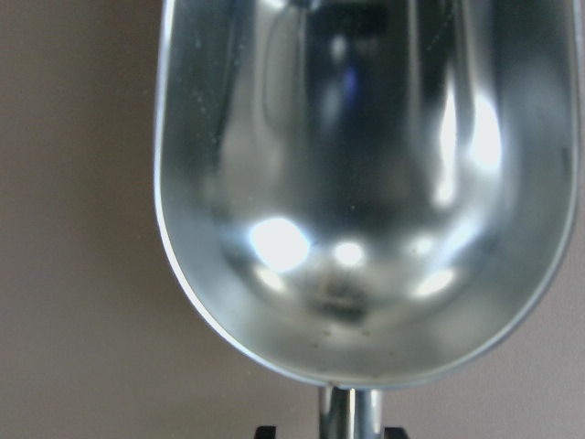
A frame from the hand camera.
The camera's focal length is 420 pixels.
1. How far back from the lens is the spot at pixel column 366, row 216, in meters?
0.110m from the camera.
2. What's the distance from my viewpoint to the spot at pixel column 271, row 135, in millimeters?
That's 111mm.
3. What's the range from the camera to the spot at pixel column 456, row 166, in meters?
Roughly 0.109m.
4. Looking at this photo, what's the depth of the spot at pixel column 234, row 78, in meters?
The camera is 0.110m from the spot at pixel column 234, row 78.
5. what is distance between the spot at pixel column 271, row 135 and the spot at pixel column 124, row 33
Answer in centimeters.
My estimate is 5.8cm.
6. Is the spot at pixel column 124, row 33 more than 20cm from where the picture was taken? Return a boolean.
False
